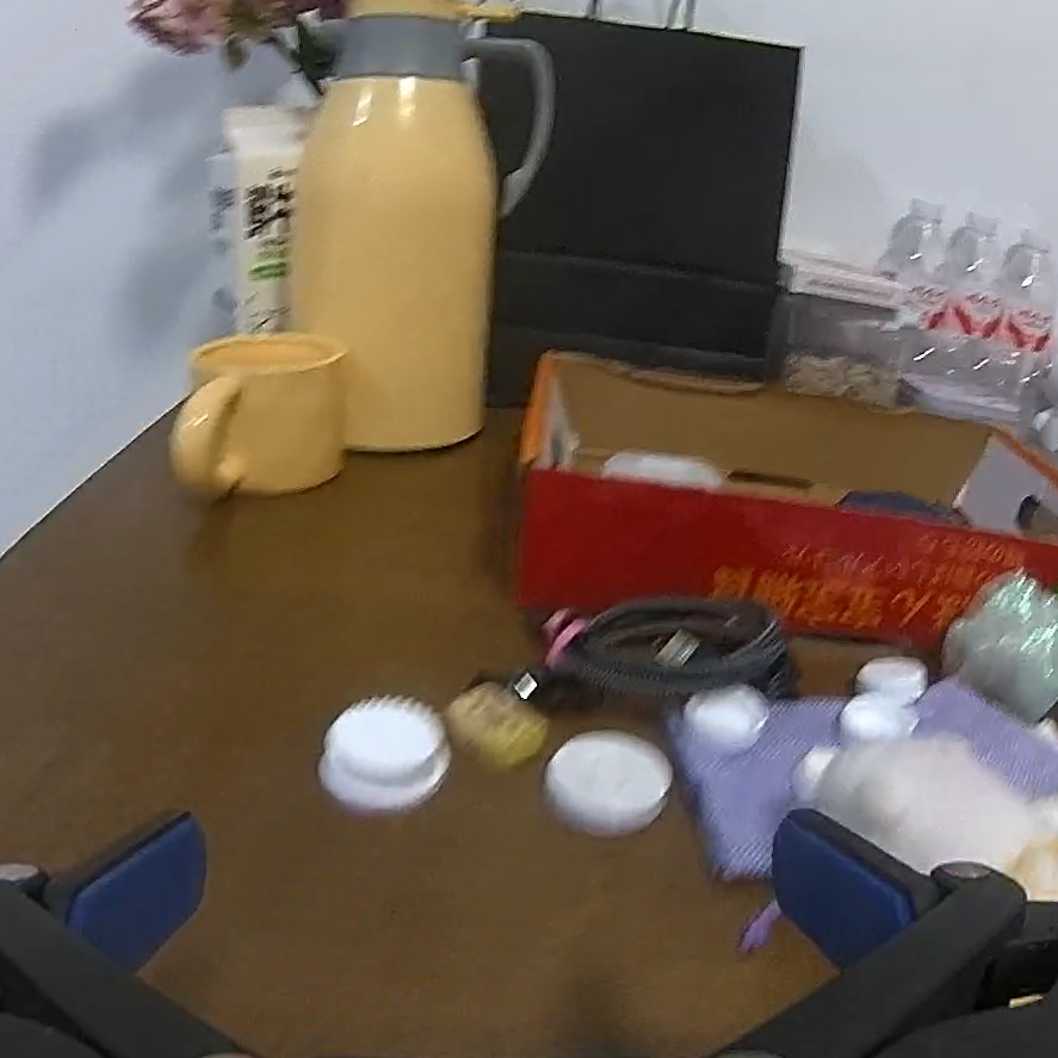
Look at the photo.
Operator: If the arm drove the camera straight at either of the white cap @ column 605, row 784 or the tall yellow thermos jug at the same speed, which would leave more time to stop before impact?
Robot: the tall yellow thermos jug
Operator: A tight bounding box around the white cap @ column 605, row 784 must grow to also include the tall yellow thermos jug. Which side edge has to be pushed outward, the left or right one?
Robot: left
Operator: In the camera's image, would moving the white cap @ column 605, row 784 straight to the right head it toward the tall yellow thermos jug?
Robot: no
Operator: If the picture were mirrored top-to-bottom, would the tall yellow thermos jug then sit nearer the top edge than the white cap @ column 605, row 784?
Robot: no
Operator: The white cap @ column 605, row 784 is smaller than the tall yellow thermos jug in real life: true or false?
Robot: true
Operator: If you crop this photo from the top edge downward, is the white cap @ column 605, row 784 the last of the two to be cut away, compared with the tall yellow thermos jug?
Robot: yes
